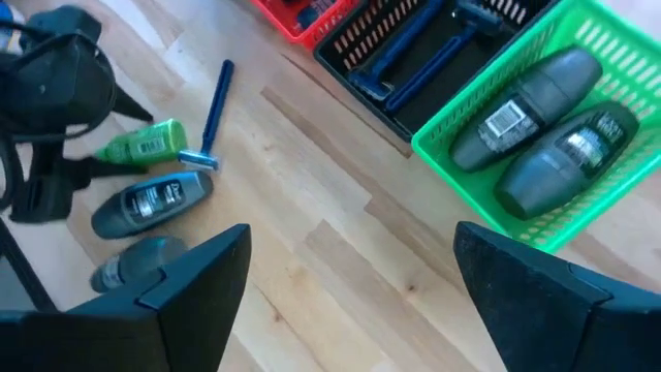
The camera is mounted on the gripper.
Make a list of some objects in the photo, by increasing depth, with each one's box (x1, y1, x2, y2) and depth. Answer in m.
- green plastic basket: [412, 0, 661, 253], 0.222 m
- blue razor: [385, 0, 515, 113], 0.278 m
- black plastic basket: [314, 0, 560, 142], 0.285 m
- blue razor: [347, 0, 444, 101], 0.293 m
- blue razor: [178, 60, 234, 171], 0.332 m
- red plastic basket: [252, 0, 365, 51], 0.333 m

